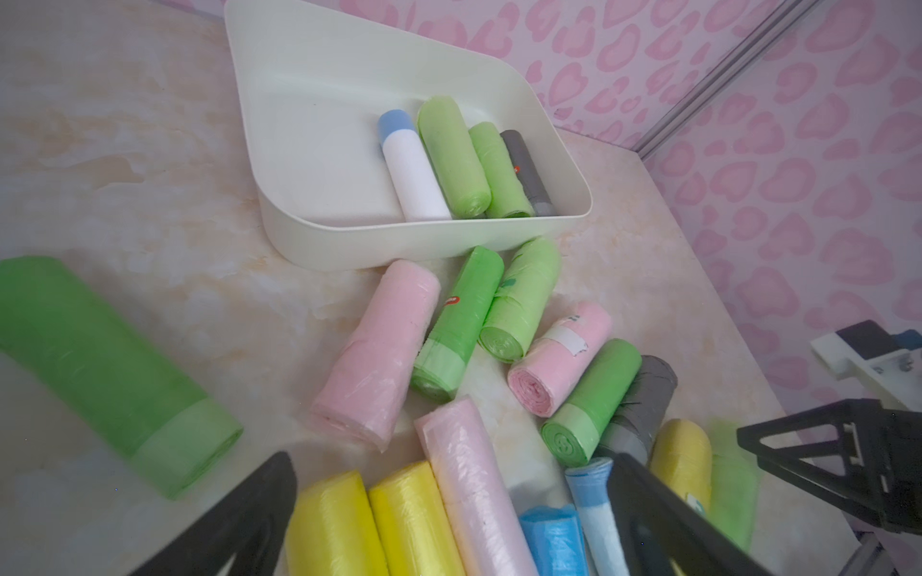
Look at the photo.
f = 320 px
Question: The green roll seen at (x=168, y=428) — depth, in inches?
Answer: 6.6 inches

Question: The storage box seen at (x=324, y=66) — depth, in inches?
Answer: 14.4 inches

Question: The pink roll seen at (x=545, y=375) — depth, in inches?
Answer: 11.1 inches

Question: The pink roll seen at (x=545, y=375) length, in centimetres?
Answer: 13.3 centimetres

